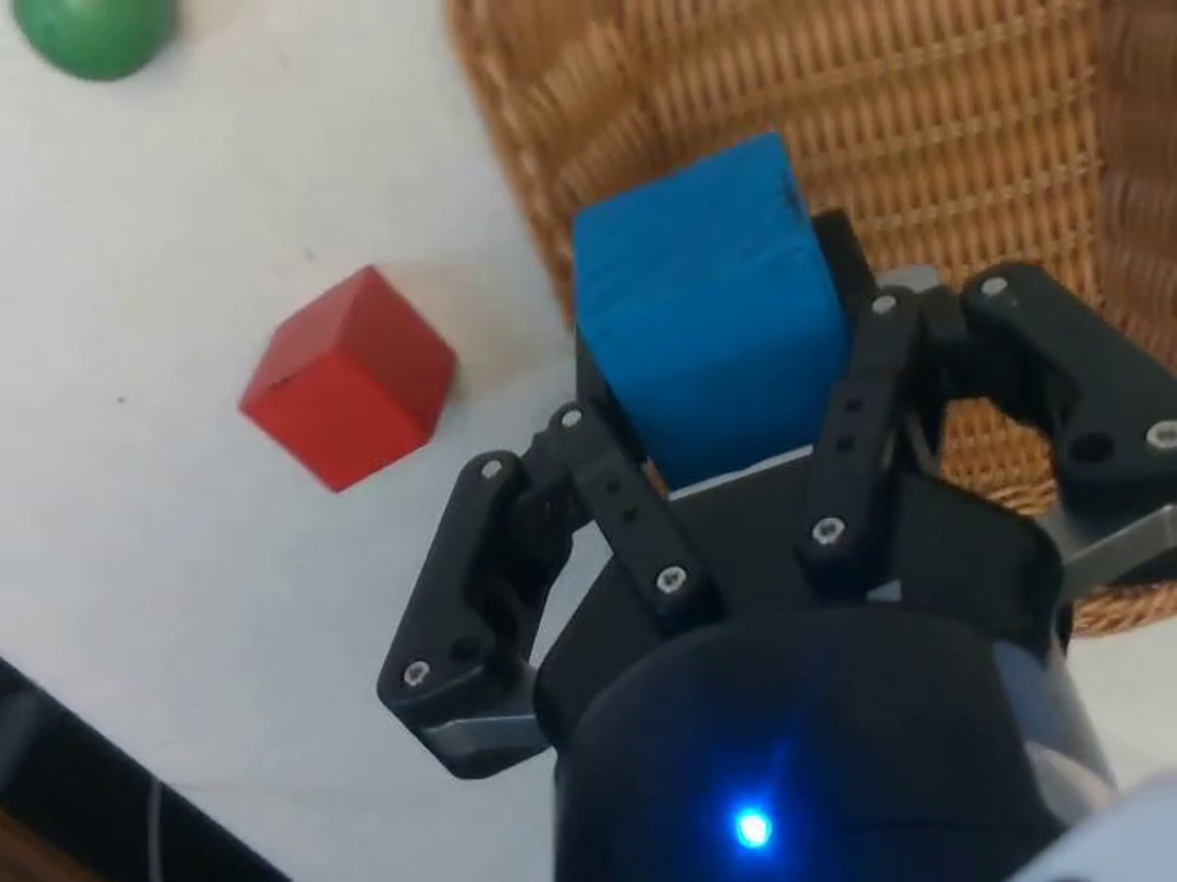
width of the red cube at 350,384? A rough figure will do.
Looks like 7 centimeters.
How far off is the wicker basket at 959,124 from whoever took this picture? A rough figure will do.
33 centimeters from the camera.
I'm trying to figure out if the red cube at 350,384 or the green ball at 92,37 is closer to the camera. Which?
The green ball is in front.
